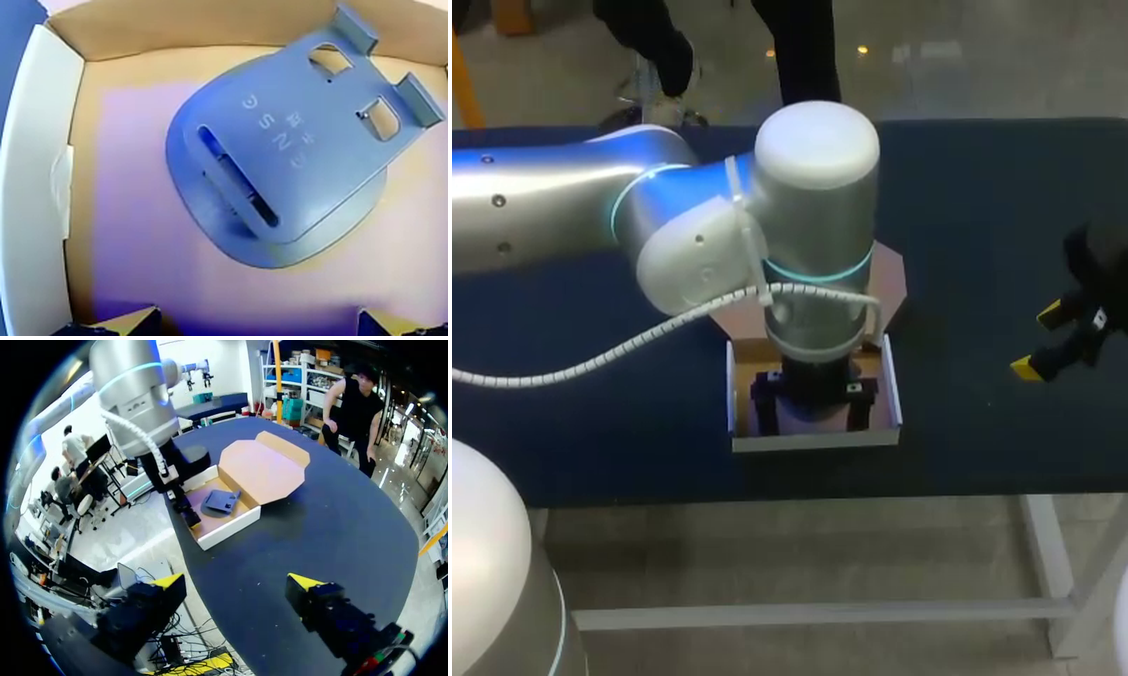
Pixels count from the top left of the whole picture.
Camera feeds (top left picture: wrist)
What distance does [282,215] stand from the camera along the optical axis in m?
0.084

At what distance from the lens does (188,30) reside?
113mm

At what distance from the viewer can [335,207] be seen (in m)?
0.082

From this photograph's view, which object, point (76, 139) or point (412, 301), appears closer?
point (412, 301)

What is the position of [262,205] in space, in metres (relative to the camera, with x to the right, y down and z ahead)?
(0.012, 0.012, 0.087)

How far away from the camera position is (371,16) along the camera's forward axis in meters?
0.093

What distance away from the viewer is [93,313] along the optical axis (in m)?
0.110

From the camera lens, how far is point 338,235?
97 millimetres

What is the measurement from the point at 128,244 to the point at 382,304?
110 millimetres

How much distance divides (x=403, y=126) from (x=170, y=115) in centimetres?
8.9

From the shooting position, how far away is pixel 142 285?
110mm

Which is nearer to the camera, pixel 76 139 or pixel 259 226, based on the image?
pixel 259 226

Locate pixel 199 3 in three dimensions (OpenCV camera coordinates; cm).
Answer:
(-1.2, -6.5, 9.9)

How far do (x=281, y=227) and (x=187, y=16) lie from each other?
3.55 inches

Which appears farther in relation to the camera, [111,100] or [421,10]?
[111,100]

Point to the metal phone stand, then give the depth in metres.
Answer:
(278, 160), 0.087 metres

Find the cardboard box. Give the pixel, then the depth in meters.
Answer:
(28, 191), 0.102 meters

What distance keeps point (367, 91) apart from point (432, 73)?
5.8 centimetres

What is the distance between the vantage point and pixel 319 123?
0.088m
